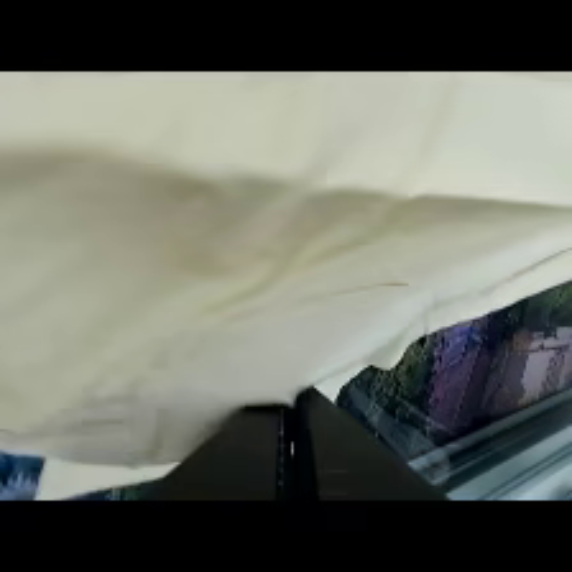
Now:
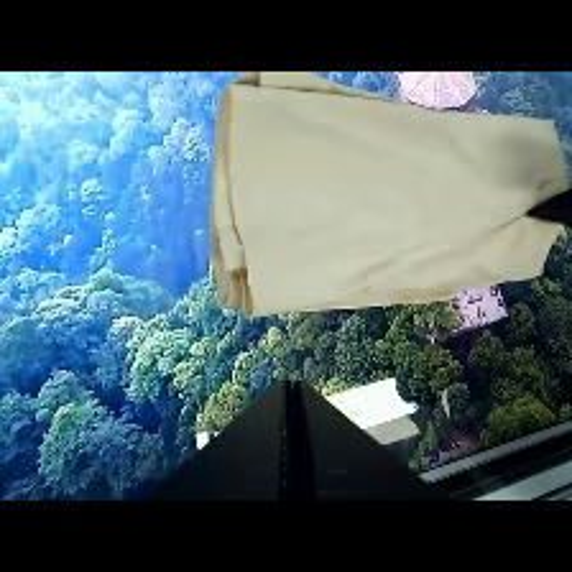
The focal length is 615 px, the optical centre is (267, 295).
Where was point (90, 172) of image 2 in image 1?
out of view
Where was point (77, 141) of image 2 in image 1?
out of view
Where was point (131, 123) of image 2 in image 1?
out of view
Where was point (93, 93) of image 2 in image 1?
out of view
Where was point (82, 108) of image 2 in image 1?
out of view
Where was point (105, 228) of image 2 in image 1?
out of view
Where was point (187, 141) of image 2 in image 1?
out of view
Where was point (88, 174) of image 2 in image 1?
out of view
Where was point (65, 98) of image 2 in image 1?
out of view
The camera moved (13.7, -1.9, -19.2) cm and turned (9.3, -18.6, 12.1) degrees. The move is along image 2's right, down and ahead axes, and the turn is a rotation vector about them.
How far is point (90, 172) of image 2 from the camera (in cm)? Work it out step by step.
In image 1: out of view, so can't triangulate
Depth by eye ~ 27.8 cm
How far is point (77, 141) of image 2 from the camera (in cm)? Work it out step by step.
In image 1: out of view, so can't triangulate
Depth by eye ~ 28.0 cm
